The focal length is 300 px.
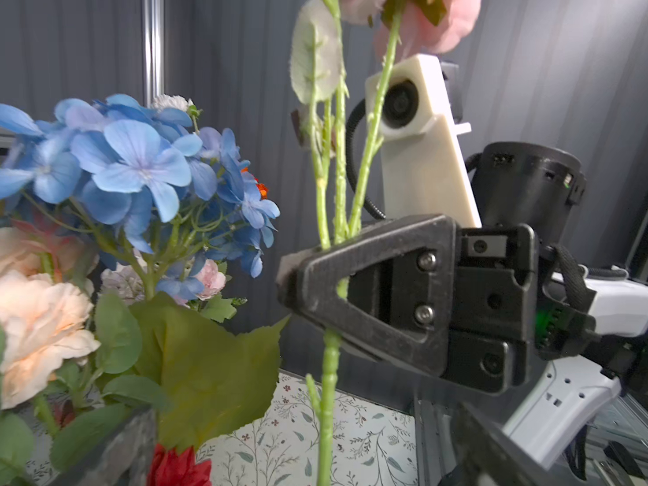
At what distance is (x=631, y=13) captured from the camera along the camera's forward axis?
0.50 metres

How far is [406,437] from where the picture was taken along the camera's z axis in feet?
1.95

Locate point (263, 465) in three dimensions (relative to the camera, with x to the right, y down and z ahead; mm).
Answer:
(-104, 353, 487)

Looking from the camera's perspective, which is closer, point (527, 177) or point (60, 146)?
point (60, 146)

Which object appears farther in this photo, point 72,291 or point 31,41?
point 31,41

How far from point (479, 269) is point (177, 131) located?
18.6 cm

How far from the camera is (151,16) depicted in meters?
0.65

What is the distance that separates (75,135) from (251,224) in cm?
10.6

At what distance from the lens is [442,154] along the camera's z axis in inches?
6.06

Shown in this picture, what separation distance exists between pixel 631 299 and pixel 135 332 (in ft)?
1.22

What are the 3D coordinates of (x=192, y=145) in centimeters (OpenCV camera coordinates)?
(-7.8, -5.3, 17.0)

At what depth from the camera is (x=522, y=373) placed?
132 millimetres

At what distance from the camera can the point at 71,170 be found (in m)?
0.13

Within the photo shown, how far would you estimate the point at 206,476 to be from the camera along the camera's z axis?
0.16 meters

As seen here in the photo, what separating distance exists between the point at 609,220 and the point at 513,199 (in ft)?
1.72

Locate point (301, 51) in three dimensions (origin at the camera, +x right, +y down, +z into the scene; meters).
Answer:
(-0.010, -0.071, 0.119)

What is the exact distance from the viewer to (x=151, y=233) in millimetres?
173

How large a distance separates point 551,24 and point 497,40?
0.08 m

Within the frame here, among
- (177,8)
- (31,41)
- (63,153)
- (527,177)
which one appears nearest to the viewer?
(63,153)

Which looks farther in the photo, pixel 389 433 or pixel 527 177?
pixel 389 433

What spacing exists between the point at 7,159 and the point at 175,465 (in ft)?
0.57

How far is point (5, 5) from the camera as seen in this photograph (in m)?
0.42

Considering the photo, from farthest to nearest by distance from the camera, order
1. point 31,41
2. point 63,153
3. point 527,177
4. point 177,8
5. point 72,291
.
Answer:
point 177,8 > point 31,41 > point 527,177 > point 72,291 > point 63,153
